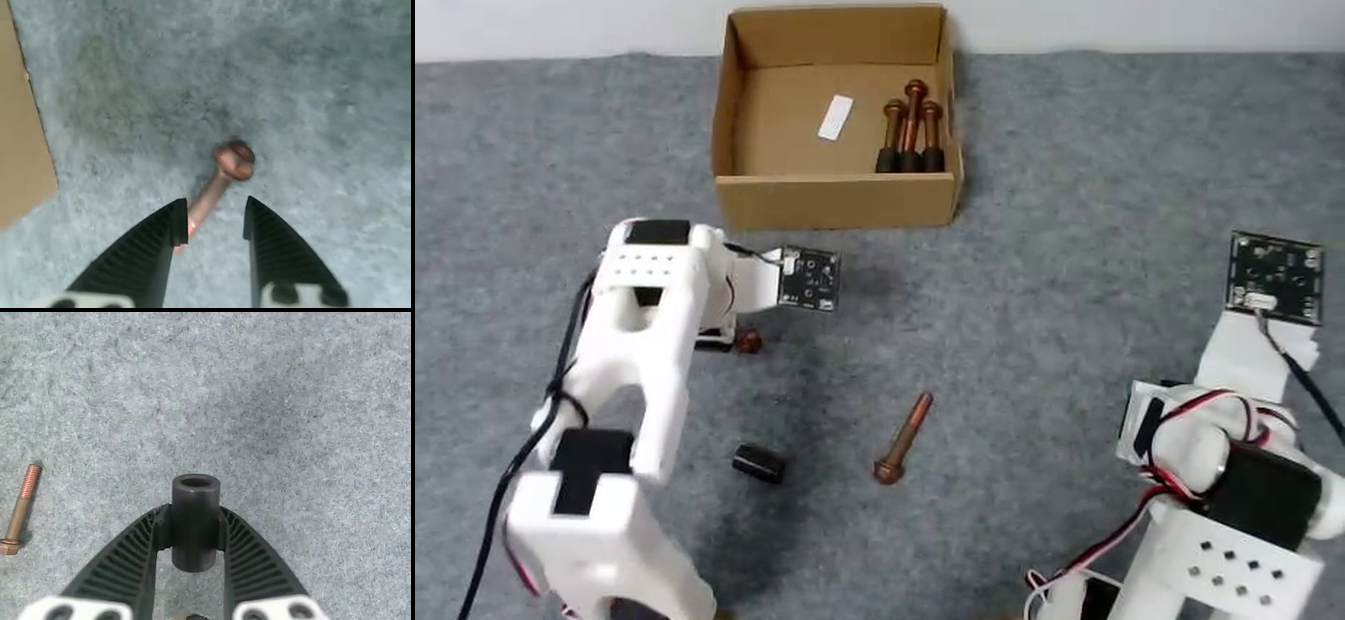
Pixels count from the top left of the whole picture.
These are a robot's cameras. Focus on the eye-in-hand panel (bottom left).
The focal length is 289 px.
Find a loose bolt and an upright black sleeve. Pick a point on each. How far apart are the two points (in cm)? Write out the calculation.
Loose bolt: pixel (21, 510), depth ≈ 24.1 cm
Upright black sleeve: pixel (195, 521), depth ≈ 12.1 cm
Gap in the image plane ≈ 15.2 cm
Depth gap = 24.1 - 12.1 = 12.0 cm
Straight-line distance = √(gap in the image plane² + depth gap²) = √(15.2² + 12.0²) = 19.4 cm
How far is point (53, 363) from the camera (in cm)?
25.7
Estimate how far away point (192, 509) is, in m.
0.12
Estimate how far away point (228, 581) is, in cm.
8.9
